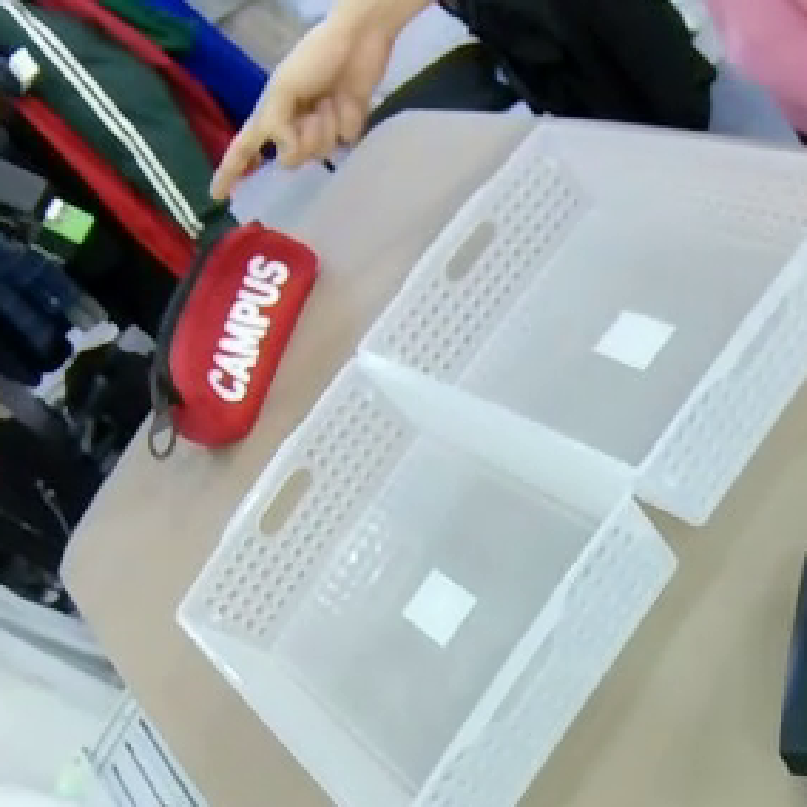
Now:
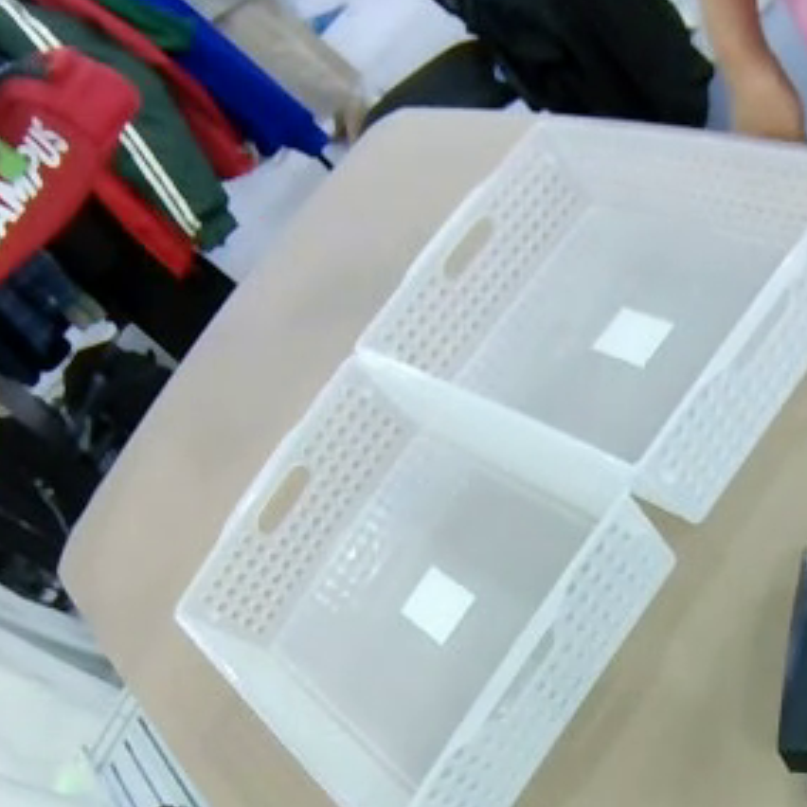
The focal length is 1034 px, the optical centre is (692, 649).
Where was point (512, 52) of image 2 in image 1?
[514, 54]
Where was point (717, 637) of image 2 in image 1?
[718, 641]
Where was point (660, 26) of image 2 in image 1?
[662, 29]
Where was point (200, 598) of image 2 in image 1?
[201, 600]
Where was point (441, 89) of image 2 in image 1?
[444, 91]
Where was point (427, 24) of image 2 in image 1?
[429, 26]
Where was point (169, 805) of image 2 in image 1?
out of view
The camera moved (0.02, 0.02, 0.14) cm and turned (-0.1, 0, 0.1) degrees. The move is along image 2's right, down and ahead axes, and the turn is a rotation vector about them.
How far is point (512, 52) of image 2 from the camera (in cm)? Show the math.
Same point in image 1: (514, 54)
Lens distortion: too large to triangulate
Depth ≈ 181.0 cm
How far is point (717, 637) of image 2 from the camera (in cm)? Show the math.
Same point in image 1: (718, 641)
Lens distortion: small
Corrected for the turn = (718, 641) rotated by (0.1, 0, -0.1) degrees = (718, 639)
Shift in y = 639 - 637 = 2 px, too small to triangulate
Depth ≈ 51.8 cm
